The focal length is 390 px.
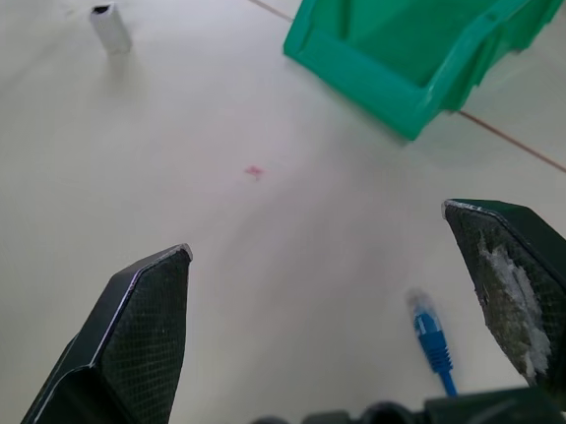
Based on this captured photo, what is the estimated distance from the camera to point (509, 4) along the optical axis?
21.3cm

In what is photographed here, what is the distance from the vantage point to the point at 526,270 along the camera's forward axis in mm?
66

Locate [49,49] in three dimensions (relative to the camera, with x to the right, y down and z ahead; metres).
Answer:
(-0.202, -0.141, 0.335)

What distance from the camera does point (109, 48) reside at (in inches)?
12.71

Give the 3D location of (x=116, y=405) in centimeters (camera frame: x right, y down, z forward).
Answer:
(-2.8, 3.2, 6.3)

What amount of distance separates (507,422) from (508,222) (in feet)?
0.123

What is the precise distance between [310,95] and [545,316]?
251 millimetres

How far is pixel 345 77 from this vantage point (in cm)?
26.5

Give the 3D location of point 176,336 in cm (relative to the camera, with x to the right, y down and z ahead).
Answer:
(-2.4, 2.8, 8.6)

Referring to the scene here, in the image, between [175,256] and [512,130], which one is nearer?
[175,256]

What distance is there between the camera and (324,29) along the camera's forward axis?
0.924 ft

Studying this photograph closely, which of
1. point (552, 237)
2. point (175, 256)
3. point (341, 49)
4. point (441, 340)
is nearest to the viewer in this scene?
point (552, 237)

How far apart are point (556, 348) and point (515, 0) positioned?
22.1 cm

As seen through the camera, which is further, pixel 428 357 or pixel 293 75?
pixel 293 75

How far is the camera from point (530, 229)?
0.233ft

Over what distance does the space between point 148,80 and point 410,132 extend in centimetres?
20.3

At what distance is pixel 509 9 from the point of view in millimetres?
212

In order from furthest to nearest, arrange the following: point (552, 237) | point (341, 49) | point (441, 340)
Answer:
point (341, 49) → point (441, 340) → point (552, 237)

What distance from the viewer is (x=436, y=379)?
7.61 inches

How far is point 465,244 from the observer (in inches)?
3.68

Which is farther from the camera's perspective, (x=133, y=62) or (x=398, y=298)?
(x=133, y=62)

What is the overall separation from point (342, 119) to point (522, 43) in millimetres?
138

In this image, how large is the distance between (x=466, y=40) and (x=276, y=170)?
13.3cm
